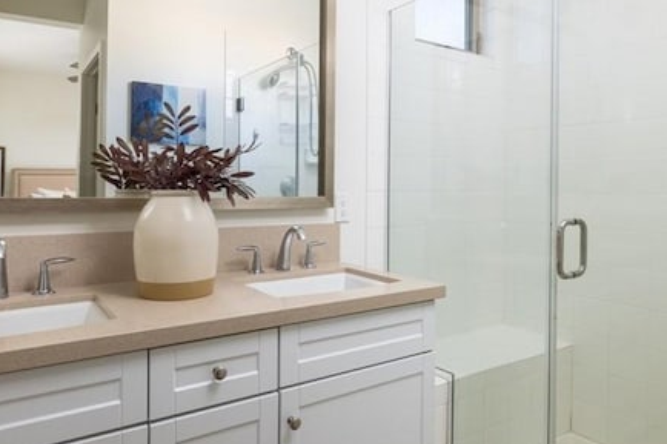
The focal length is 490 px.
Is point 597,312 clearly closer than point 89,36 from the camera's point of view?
No

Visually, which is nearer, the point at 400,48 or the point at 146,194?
the point at 146,194

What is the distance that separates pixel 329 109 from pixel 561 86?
3.37ft

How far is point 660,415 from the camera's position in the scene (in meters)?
2.02

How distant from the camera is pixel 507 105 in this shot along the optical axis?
233cm

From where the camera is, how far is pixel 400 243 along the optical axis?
7.23 ft

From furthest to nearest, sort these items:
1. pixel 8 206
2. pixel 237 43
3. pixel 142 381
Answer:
pixel 237 43
pixel 8 206
pixel 142 381

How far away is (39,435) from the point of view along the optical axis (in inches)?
37.6

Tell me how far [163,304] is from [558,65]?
1827 millimetres

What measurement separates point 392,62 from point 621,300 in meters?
1.42

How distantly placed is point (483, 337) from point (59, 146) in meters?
1.92

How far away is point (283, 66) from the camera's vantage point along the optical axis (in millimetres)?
1843

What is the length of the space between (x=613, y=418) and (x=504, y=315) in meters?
0.58

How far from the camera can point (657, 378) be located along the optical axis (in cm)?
203

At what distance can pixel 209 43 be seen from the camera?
64.6 inches

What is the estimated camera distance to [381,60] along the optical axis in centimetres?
210

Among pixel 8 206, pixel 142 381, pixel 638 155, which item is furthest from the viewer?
pixel 638 155

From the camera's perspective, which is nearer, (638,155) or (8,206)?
(8,206)

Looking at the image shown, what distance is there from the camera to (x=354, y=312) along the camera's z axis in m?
1.37

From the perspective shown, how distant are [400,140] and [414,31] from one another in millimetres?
499

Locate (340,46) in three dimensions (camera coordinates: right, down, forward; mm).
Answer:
(28, -722, 1979)

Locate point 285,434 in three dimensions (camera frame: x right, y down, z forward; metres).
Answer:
(-0.12, 0.52, 1.26)

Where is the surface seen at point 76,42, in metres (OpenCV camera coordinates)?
(-0.76, -0.53, 1.41)
